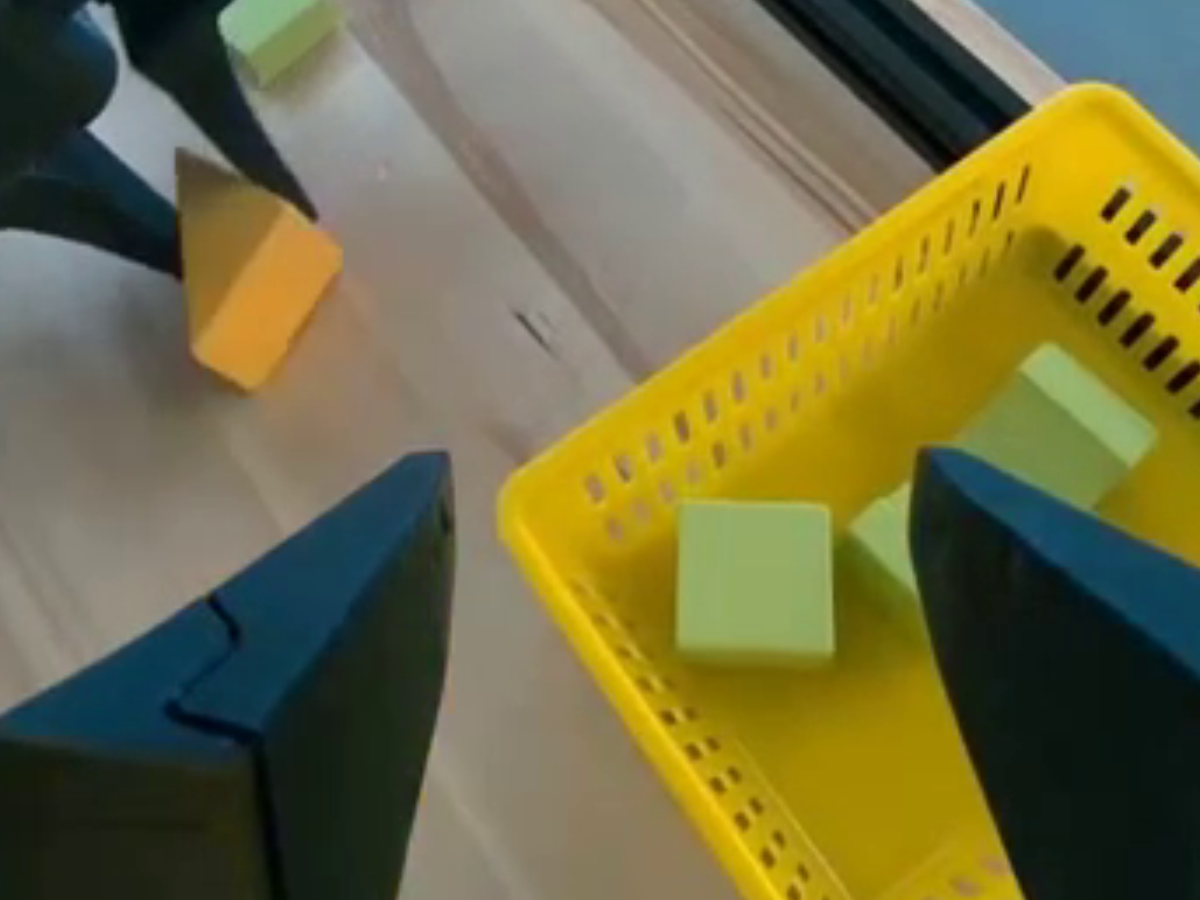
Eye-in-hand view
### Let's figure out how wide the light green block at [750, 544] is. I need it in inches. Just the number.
1.2

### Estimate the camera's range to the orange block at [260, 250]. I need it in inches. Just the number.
10.9

